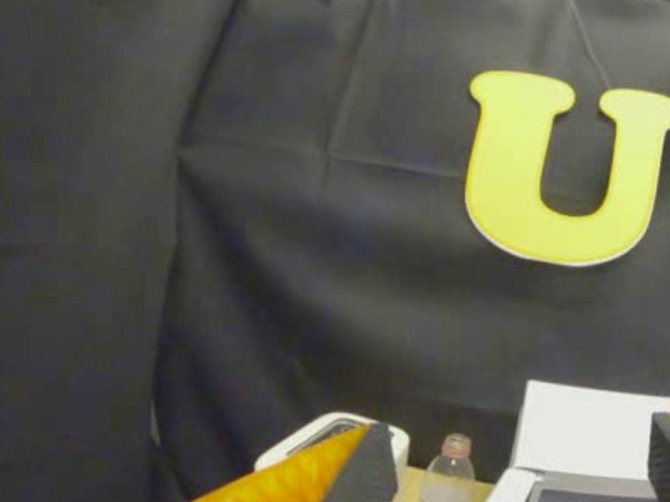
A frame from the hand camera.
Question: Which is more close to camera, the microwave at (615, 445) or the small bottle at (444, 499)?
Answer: the microwave

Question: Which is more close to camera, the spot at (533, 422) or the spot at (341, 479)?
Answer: the spot at (341, 479)

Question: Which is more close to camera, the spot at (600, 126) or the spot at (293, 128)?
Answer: the spot at (600, 126)

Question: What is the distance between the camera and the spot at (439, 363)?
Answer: approximately 82.7 cm

